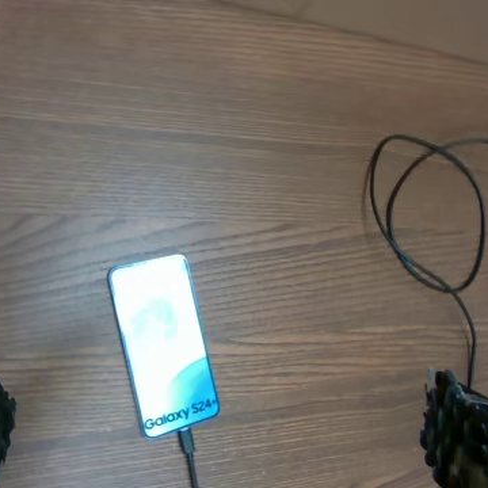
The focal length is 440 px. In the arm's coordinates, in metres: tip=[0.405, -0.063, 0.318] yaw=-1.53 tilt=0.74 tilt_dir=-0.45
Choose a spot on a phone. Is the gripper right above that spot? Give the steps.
Phone: pixel (149, 283)
Spot straight below the gripper: (78, 342)
Error right in the image: about 0.060 m
Error up in the image: about 0.054 m
Image right, in the arm's axes = (cos(yaw), sin(yaw)) = (cos(-1.53), sin(-1.53)) = (0.041, -0.999)
Image up, in the arm's axes = (-sin(yaw), cos(yaw)) = (0.999, 0.041)
Move = error right * image right + error up * image up = 0.060 * (0.041, -0.999) + 0.054 * (0.999, 0.041) = (0.056, -0.058) m
Goal = tip + move = (0.405, -0.063) + (0.056, -0.058) = (0.461, -0.121) m
Distance to move = sqrt(0.056^2 + (-0.058)^2) = 0.081 m
Lined up (within 0.02 m)? 0.081 >= 0.02, so no
